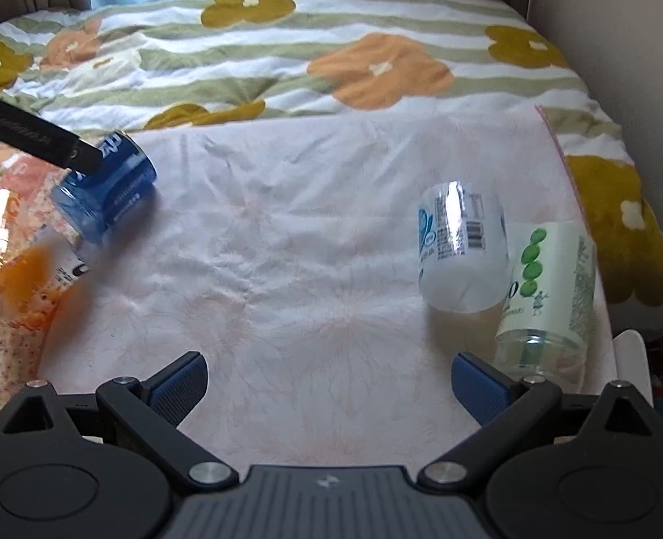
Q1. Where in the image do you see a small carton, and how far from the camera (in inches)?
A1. I can't answer that: there isn't a small carton in the photo.

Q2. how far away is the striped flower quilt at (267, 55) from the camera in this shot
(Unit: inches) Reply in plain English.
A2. Maybe 30.4 in.

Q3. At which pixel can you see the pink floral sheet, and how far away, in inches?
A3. (300, 265), 11.8 in

